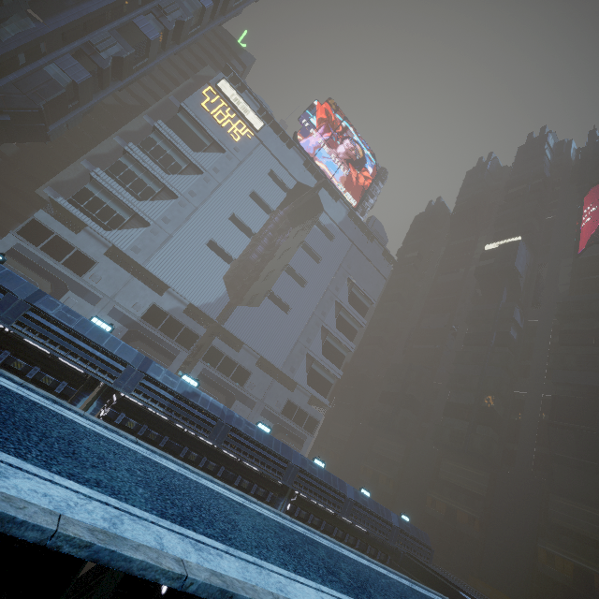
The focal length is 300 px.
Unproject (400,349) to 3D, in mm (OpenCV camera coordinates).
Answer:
(20608, 10256, 61344)

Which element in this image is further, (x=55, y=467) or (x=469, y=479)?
(x=469, y=479)

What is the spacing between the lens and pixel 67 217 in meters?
38.4

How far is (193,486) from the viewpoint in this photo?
19.6 ft

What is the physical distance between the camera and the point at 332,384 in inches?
2191

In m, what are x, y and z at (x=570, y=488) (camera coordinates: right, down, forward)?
(27.71, 19.28, 30.62)

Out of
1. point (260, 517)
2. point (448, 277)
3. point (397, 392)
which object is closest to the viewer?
point (260, 517)

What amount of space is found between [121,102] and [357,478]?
7835 cm

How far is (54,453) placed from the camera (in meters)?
3.71

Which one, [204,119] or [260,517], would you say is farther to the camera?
[204,119]

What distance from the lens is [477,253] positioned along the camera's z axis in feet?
208

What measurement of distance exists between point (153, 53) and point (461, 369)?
63.4 metres

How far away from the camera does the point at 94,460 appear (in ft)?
14.0

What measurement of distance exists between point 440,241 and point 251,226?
166ft

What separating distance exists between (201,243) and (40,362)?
108 feet

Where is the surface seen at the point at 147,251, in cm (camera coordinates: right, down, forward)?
(-2063, -654, 4062)

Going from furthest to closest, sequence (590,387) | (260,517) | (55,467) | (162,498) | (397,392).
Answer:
(397,392) > (590,387) > (260,517) > (162,498) > (55,467)

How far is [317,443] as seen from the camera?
2315 inches

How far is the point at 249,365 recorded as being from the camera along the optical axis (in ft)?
153

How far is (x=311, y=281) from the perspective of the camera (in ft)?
181

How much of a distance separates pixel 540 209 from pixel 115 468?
72066mm

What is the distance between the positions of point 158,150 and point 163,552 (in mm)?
51165

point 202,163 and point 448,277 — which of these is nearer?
point 202,163
